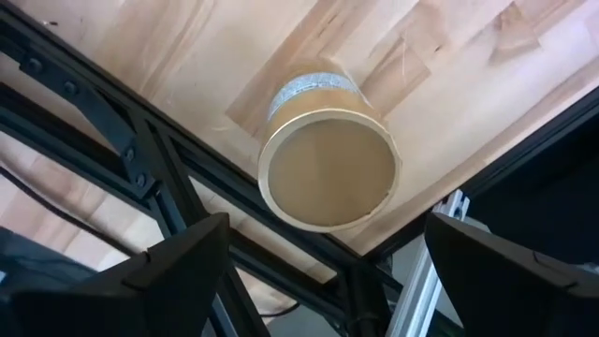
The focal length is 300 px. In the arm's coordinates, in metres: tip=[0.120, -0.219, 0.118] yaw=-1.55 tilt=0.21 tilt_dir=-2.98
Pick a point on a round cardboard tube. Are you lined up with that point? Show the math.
Round cardboard tube: at (326, 145)
Going straight down, the gripper lands at: (325, 193)
Error right in the picture ≈ -0.001 m
Error up in the picture ≈ 0.021 m
Picture right, in the arm's axes = (cos(yaw), sin(yaw)) = (cos(-1.55), sin(-1.55)) = (0.021, -1.000)
Picture up, in the arm's axes = (-sin(yaw), cos(yaw)) = (1.000, 0.021)
Move = error right * picture right + error up * picture up = -0.001 * (0.021, -1.000) + 0.021 * (1.000, 0.021) = (0.021, 0.001) m
Target = tip + move = (0.120, -0.219) + (0.021, 0.001) = (0.141, -0.218) m
Length of the move = sqrt(0.021^2 + 0.001^2) = 0.021 m
Lined up (within 0.02 m)? 0.021 >= 0.02, so no
